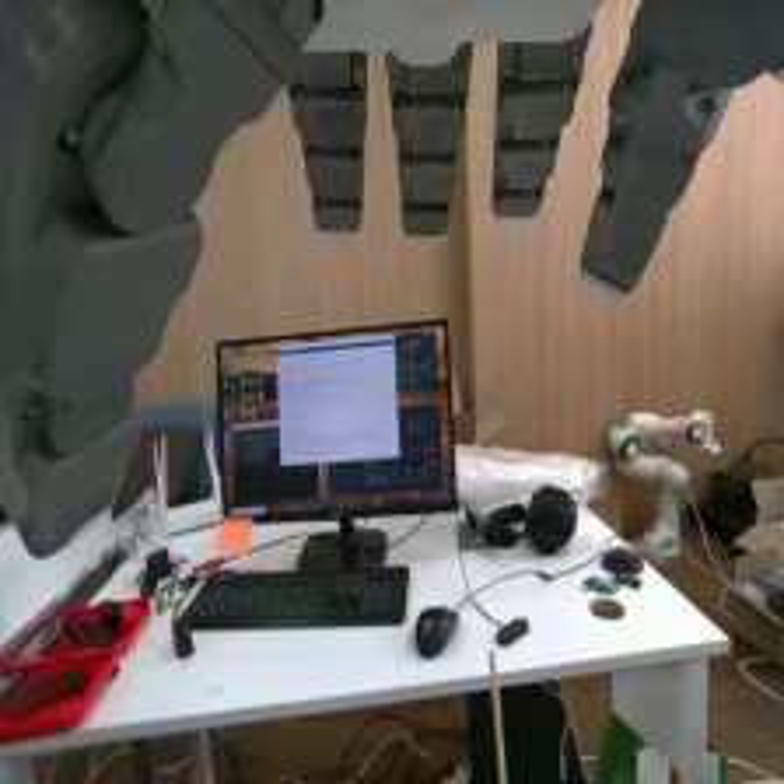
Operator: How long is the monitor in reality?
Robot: 51 cm
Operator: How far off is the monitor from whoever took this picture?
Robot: 105 cm
